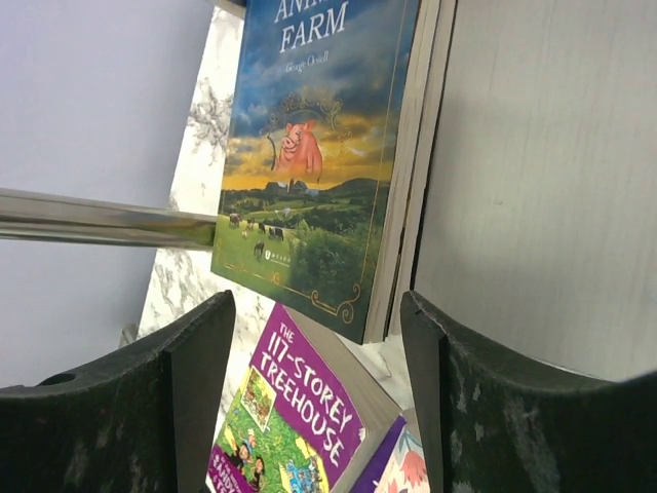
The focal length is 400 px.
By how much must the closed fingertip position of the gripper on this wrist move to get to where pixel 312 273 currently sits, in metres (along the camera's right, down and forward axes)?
(-0.003, -0.008, 0.040)

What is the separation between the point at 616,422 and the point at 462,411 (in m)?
0.04

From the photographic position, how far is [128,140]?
515 millimetres

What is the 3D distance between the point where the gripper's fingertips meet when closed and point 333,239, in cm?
3.9

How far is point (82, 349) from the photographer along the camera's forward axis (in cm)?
60.1

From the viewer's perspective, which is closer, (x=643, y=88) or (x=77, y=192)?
(x=643, y=88)

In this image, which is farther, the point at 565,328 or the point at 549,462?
the point at 565,328

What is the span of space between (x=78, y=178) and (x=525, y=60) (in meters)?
0.52

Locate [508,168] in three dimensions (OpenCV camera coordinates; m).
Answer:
(0.066, -0.030, 0.149)

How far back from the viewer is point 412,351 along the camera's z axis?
0.423ft

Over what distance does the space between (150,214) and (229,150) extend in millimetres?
63

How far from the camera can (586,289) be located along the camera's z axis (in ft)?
0.42

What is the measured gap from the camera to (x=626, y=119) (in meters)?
0.12

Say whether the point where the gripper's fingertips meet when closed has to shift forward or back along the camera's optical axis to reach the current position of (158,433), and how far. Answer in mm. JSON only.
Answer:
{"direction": "back", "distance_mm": 63}

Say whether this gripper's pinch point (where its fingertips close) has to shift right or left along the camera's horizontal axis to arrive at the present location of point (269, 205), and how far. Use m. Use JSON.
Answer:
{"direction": "left", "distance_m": 0.028}

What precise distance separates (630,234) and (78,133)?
1.803 feet

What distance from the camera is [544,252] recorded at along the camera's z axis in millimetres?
139

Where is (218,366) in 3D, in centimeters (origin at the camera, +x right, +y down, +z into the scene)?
(-3.6, 3.7, 12.9)

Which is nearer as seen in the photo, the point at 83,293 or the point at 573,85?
the point at 573,85

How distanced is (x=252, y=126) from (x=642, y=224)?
7.73 inches

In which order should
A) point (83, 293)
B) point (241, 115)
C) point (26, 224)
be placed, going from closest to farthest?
1. point (26, 224)
2. point (241, 115)
3. point (83, 293)

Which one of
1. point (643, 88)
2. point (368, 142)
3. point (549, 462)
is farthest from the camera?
point (368, 142)

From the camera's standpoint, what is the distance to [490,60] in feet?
0.51

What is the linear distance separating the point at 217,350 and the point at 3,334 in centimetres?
56.4

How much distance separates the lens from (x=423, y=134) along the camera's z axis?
0.542 feet

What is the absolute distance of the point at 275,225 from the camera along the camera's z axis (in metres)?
0.22

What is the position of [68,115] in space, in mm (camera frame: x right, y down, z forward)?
(-308, -157, 465)
